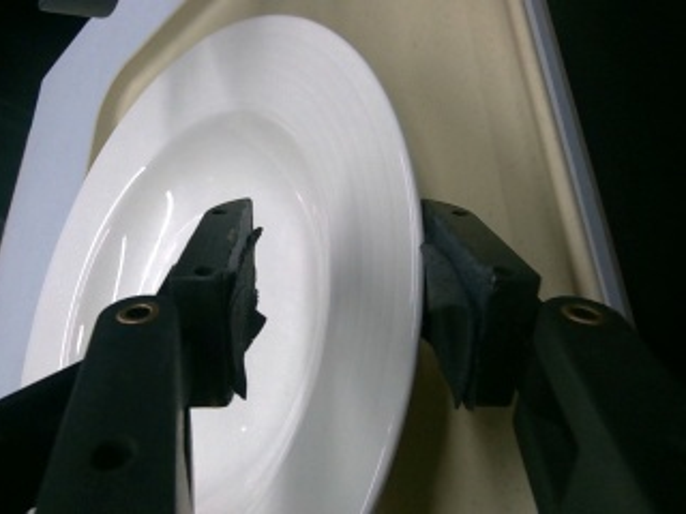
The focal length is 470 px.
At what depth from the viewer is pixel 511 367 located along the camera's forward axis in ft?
0.259

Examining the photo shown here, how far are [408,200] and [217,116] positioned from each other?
112 mm

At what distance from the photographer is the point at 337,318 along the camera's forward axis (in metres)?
0.111

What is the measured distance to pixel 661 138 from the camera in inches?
4.01

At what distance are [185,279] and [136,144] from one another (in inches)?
6.07

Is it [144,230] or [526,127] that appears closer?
[526,127]

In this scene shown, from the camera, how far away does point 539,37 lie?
4.64 inches

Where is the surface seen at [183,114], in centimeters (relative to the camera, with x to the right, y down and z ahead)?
(-6.6, -5.9, 18.6)

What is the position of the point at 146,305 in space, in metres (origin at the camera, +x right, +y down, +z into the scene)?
(-0.033, 0.008, 0.075)

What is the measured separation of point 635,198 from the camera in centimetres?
10.2

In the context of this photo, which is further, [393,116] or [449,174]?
[449,174]

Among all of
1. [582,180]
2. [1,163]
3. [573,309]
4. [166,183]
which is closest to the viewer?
[573,309]

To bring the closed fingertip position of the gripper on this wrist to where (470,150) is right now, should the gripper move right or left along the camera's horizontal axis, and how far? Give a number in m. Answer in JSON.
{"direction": "right", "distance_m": 0.039}

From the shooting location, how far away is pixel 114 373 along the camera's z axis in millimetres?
60

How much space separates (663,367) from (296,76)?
0.115 meters

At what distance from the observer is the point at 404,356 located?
82mm

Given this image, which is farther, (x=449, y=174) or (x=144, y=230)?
(x=144, y=230)

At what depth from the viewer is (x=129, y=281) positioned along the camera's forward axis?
0.210 metres

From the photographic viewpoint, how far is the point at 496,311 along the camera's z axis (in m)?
0.075

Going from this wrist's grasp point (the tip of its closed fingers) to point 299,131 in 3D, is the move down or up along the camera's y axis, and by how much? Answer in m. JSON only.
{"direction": "up", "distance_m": 0.032}

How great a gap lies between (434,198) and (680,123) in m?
0.056

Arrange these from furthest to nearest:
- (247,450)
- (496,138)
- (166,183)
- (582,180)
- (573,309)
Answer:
(166,183) → (247,450) → (496,138) → (582,180) → (573,309)

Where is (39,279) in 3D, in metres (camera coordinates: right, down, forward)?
(-0.235, 0.018, 0.341)

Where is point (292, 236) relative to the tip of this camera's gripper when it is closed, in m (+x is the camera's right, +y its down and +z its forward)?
(-0.014, -0.003, 0.059)

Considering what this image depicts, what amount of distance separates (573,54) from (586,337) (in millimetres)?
81

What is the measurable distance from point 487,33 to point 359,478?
12.4 centimetres

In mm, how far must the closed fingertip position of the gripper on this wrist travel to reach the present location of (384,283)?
23
